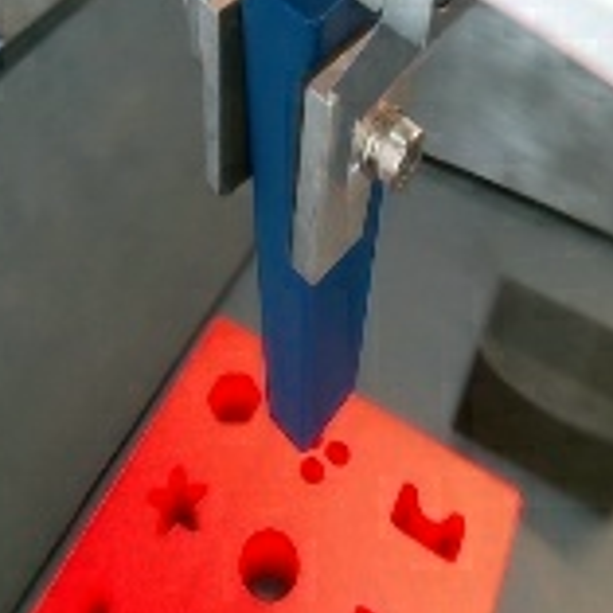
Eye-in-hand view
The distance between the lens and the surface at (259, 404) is 17.0 in.
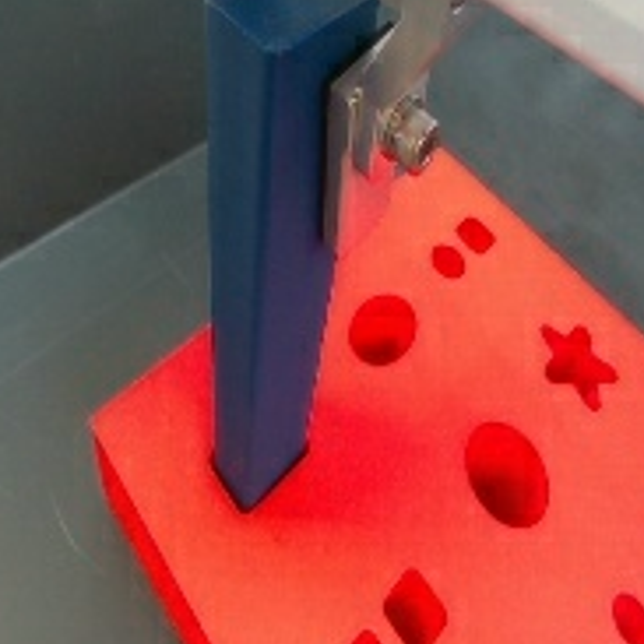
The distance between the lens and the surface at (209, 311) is 11.8 in.
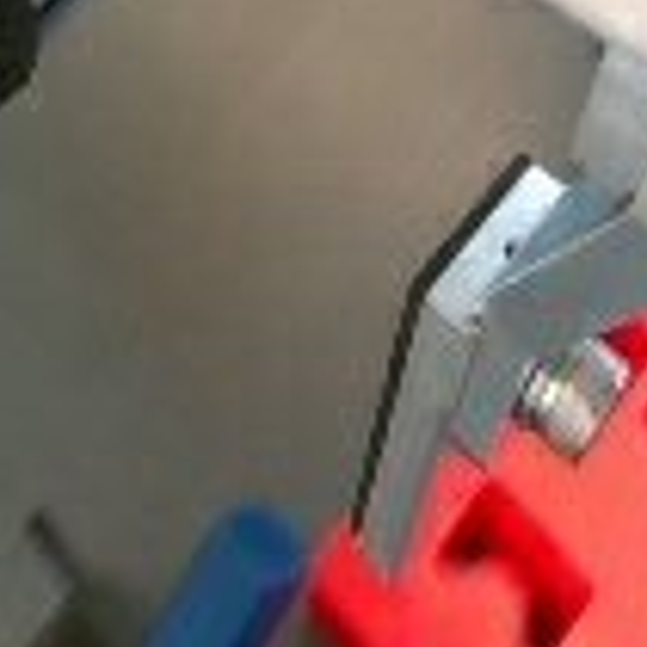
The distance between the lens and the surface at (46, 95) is 16.9 in.
